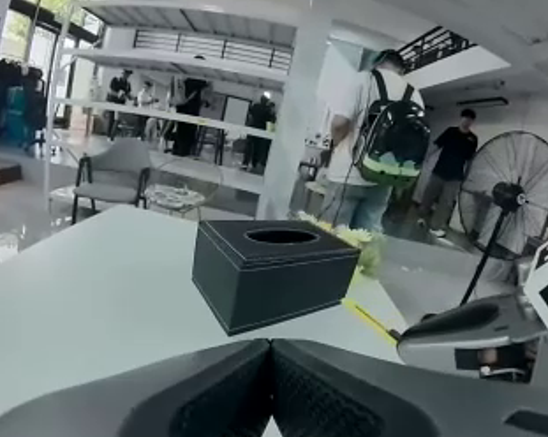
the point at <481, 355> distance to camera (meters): 0.16
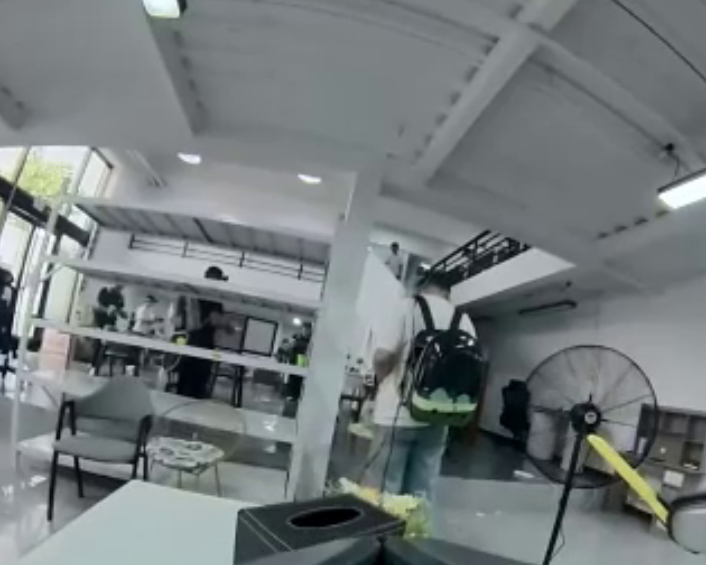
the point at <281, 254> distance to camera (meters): 2.67
